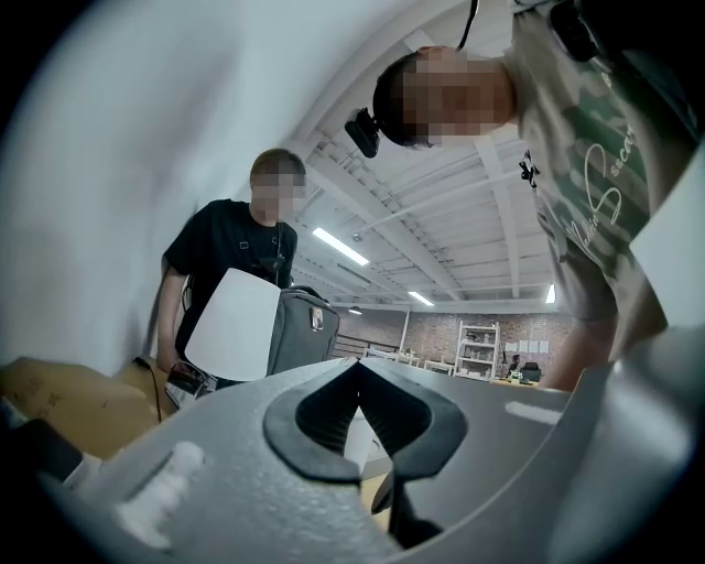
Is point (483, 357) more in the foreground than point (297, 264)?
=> Yes
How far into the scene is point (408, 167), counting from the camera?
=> 5.8 feet
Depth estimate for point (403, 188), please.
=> 6.9 feet
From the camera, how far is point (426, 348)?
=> 15.8 feet
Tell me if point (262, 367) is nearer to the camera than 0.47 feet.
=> No
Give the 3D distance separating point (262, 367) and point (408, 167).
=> 7.6 feet
